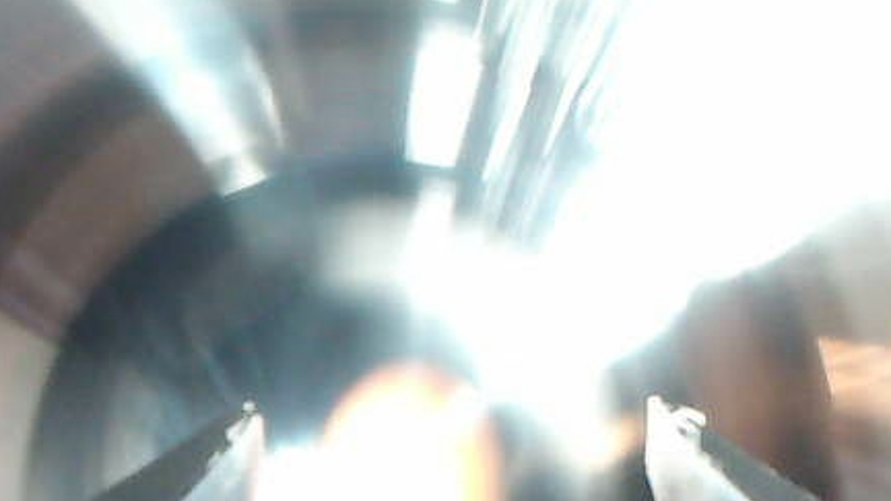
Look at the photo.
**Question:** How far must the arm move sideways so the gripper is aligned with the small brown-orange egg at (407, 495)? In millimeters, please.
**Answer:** The sideways correction needed to align the end effector with the small brown-orange egg at (407, 495) is 17 mm left.

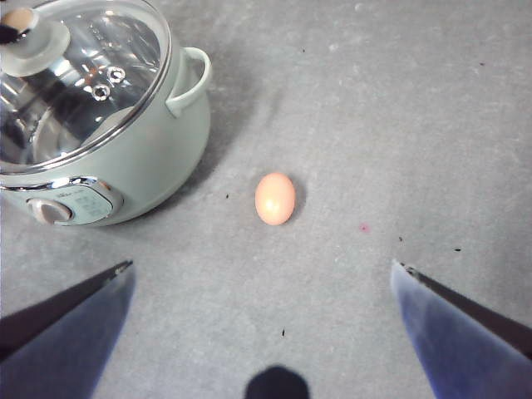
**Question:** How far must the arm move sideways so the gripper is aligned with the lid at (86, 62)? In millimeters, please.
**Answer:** The sideways correction needed to align the end effector with the lid at (86, 62) is 215 mm left.

